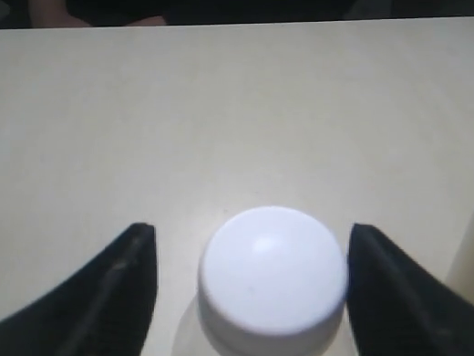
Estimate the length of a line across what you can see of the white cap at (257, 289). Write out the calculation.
Physical size ~ 3.7 cm
Edges: (198, 289), (346, 289)
Size in the image = 346 - 198 = 148 px
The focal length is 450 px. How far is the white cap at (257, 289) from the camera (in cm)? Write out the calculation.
Distance = focal length * physical size / size in the image = 450 * 3.7 / 148 = 11.2 cm
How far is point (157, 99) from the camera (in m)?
0.42
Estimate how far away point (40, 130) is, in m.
0.39
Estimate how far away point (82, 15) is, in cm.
68.3
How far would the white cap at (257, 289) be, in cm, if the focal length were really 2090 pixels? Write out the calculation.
Distance = focal length * physical size / size in the image = 2090 * 3.7 / 148 = 52.2 cm
